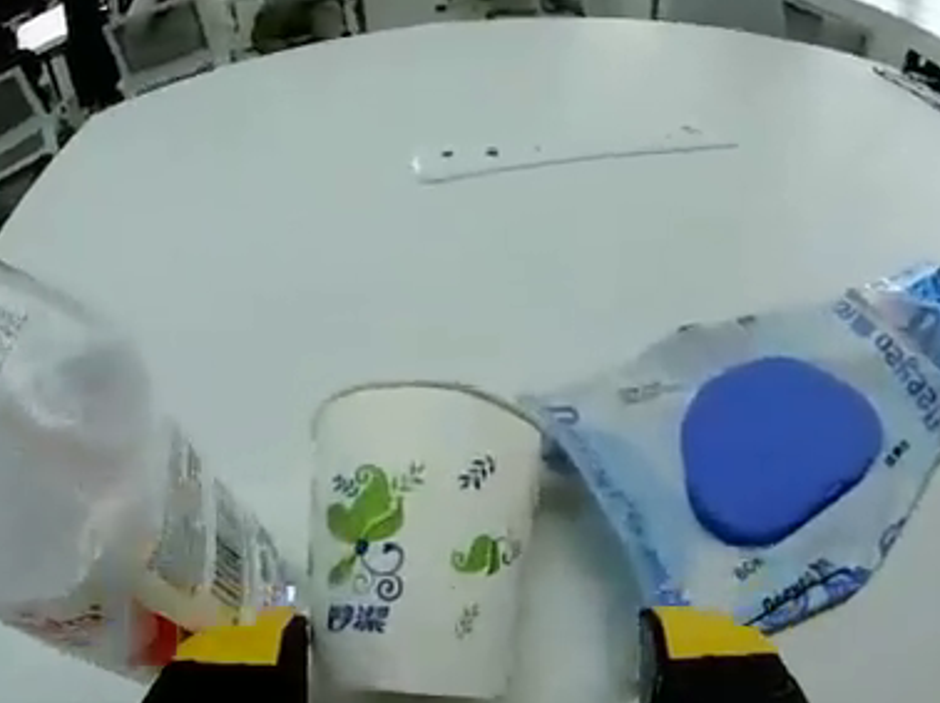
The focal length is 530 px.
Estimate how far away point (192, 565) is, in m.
0.083
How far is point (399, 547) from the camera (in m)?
0.117
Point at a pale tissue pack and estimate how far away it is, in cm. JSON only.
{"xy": [789, 430], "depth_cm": 18.7}
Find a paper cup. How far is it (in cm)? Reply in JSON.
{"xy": [423, 468], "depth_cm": 12.6}
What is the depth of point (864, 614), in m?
0.146
